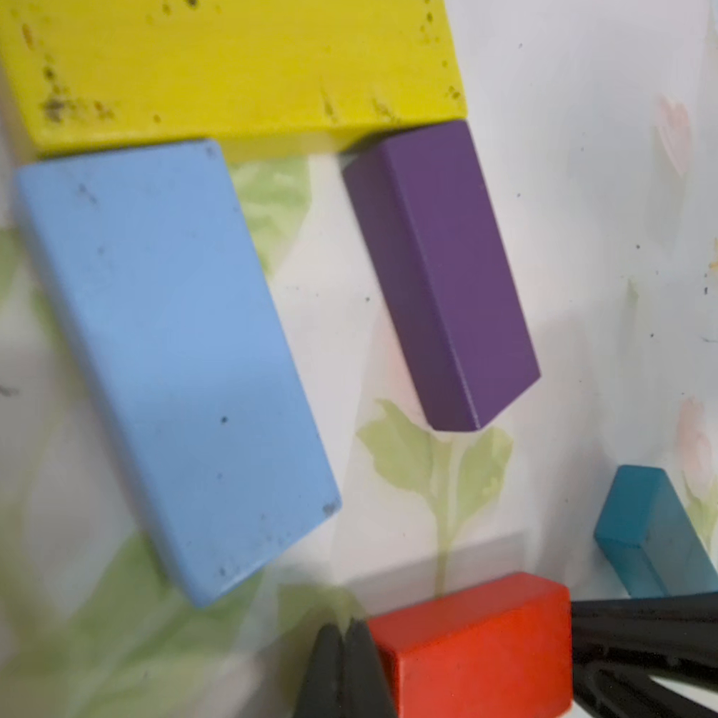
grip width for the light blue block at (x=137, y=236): 0.03 m
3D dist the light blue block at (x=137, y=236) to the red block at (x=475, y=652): 0.10 m
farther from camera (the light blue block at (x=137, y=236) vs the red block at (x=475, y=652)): The red block
